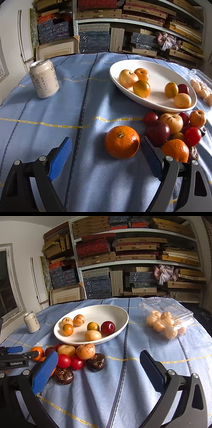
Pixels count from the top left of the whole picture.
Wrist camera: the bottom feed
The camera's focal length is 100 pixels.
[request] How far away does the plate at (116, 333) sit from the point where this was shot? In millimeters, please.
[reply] 249
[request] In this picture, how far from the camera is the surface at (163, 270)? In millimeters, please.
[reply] 1000
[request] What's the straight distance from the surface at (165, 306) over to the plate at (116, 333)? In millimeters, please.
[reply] 236
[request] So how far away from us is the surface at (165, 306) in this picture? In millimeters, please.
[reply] 333
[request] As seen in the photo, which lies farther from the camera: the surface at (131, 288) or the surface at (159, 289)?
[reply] surface at (131, 288)
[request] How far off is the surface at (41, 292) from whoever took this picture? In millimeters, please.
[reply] 1368
